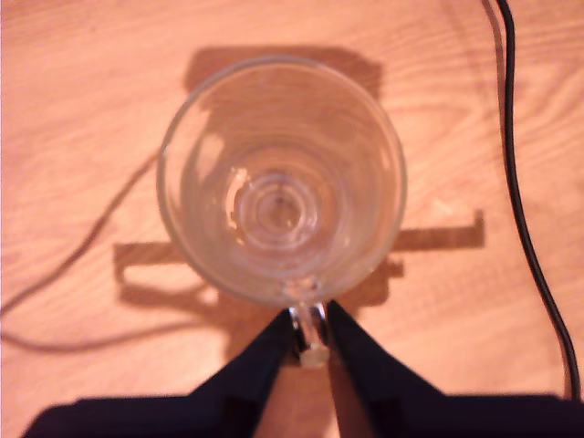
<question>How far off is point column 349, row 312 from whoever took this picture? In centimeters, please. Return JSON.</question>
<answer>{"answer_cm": 21.6}</answer>
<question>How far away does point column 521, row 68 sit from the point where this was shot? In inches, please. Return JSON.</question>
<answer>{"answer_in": 8.9}</answer>
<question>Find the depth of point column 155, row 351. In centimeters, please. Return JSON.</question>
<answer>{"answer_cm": 21.1}</answer>
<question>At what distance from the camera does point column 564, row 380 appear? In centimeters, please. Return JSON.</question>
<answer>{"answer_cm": 21.8}</answer>
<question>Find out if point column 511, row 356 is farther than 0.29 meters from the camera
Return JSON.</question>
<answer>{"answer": false}</answer>
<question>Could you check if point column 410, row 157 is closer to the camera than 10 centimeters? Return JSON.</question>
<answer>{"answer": false}</answer>
